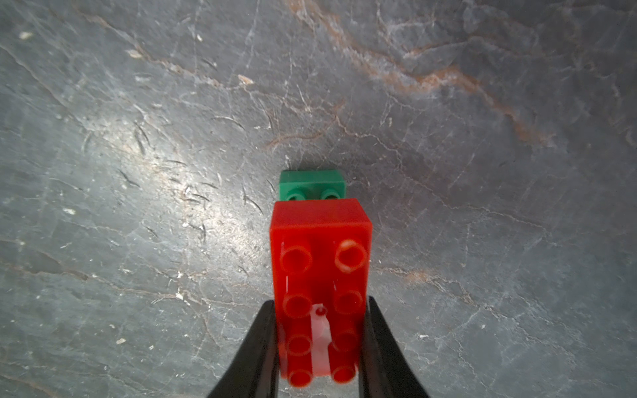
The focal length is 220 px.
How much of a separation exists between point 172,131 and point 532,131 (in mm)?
191

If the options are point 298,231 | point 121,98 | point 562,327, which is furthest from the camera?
point 562,327

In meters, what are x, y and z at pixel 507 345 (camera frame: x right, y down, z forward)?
(0.158, 0.116, 0.181)

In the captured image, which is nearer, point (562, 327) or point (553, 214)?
point (553, 214)

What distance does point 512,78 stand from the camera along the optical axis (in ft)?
0.372

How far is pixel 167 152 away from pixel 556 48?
0.200m

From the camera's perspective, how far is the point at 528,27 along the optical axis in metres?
0.106

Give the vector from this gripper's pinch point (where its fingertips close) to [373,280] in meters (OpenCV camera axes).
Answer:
(0.039, 0.004, 0.053)

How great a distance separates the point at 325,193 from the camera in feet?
0.355

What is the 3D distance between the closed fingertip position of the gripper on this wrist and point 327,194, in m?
0.052

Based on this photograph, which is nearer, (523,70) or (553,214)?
(523,70)

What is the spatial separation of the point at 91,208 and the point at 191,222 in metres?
0.050

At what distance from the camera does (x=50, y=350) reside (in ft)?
0.476

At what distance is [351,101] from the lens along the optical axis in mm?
110

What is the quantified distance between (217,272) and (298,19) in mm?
133

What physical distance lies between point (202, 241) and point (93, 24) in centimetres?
10.2

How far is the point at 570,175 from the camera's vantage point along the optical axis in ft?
0.443

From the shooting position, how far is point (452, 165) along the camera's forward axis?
126 millimetres

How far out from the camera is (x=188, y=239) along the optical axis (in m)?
0.127

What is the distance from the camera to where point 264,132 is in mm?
112

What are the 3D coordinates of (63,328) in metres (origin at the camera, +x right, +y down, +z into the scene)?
(-0.158, 0.080, 0.140)

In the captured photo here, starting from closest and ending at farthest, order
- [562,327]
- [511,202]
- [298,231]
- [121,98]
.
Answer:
[298,231], [121,98], [511,202], [562,327]

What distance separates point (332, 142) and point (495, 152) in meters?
0.094

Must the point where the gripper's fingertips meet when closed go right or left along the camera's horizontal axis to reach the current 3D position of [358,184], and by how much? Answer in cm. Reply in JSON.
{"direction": "right", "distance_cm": 2.4}

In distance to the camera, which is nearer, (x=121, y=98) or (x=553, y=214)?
(x=121, y=98)

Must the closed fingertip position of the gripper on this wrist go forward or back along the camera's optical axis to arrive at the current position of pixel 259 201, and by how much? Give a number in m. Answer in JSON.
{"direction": "forward", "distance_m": 0.028}

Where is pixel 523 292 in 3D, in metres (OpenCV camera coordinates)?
(0.154, 0.068, 0.164)
